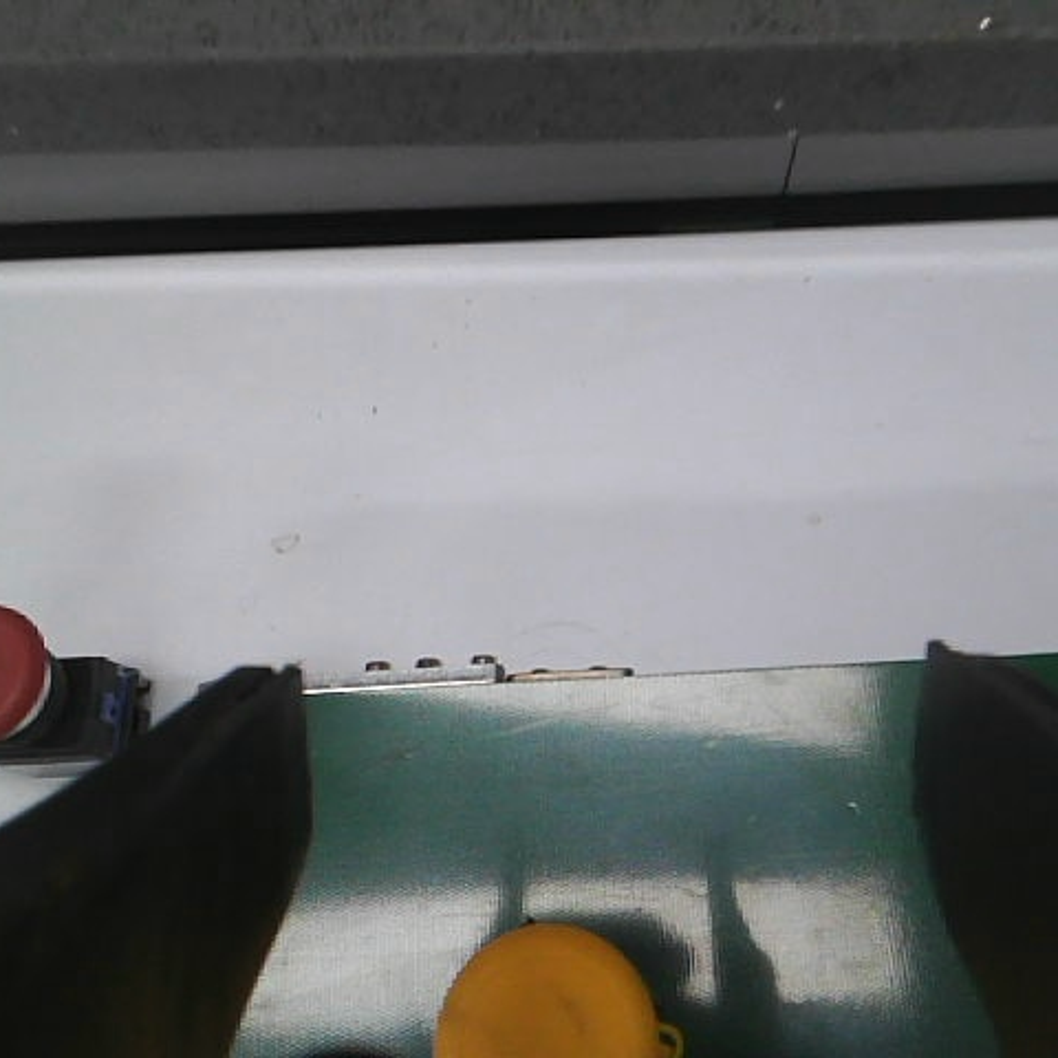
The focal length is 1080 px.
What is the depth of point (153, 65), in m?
0.323
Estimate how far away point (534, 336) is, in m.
0.396
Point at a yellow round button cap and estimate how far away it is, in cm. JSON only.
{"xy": [556, 999], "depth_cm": 20.7}
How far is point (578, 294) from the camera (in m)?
0.403
